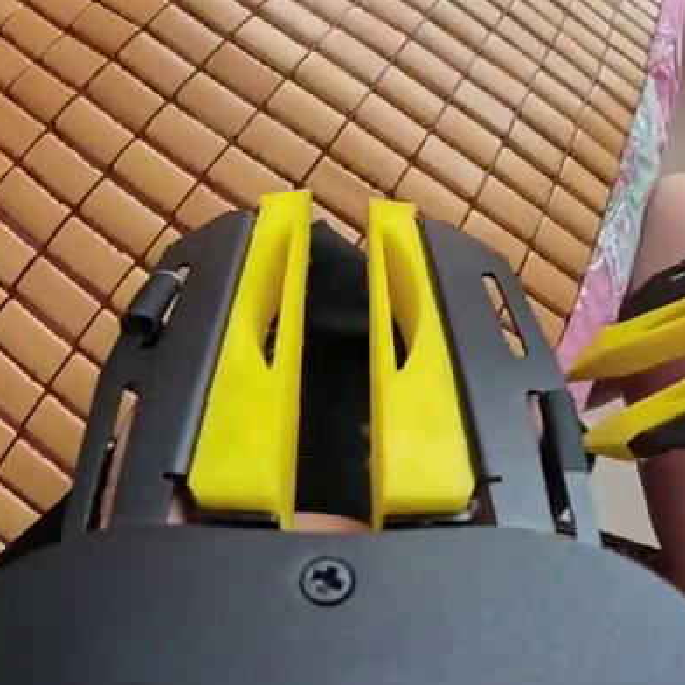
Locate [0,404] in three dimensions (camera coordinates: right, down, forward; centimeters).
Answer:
(-16.2, 4.0, 20.8)

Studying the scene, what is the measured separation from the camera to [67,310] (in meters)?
0.218

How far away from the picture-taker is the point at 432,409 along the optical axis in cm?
7.9

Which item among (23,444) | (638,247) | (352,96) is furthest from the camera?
(638,247)

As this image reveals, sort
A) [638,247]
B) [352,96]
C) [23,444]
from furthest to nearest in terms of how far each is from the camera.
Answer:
[638,247], [352,96], [23,444]

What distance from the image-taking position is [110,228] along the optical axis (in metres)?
0.223

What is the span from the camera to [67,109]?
21.7cm

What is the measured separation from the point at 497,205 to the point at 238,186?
149 millimetres

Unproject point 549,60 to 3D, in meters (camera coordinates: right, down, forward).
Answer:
(0.153, -0.194, 0.293)

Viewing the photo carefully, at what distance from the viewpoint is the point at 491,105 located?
0.907ft

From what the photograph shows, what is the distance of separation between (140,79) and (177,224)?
0.087 metres

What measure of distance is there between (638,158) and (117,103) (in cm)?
36.1

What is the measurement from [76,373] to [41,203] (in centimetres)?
8.7

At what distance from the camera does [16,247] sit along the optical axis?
0.212 meters

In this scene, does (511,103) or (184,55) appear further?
(511,103)

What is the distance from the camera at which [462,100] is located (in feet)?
0.891

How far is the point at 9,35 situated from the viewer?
0.211 m

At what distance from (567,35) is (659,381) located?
27.0cm

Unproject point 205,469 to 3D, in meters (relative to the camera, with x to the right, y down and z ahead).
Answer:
(-0.020, 0.019, 0.071)

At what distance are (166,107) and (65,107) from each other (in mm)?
58

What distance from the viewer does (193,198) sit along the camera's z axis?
0.233 metres

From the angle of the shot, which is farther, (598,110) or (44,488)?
(598,110)

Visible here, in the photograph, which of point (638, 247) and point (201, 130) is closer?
point (201, 130)
